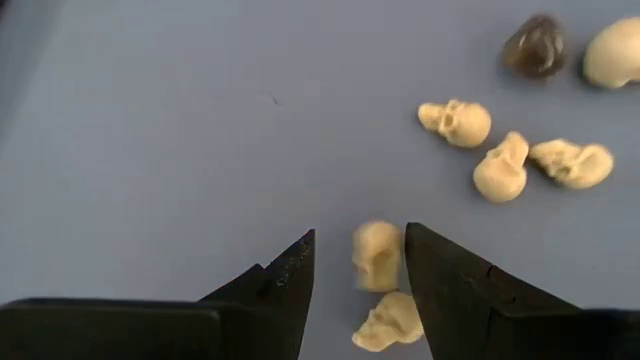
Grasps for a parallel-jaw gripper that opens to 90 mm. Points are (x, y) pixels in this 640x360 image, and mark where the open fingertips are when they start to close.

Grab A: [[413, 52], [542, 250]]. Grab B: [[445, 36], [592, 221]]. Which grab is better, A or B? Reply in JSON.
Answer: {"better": "A", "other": "slips"}

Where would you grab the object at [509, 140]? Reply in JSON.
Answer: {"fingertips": [[424, 52], [536, 251]]}

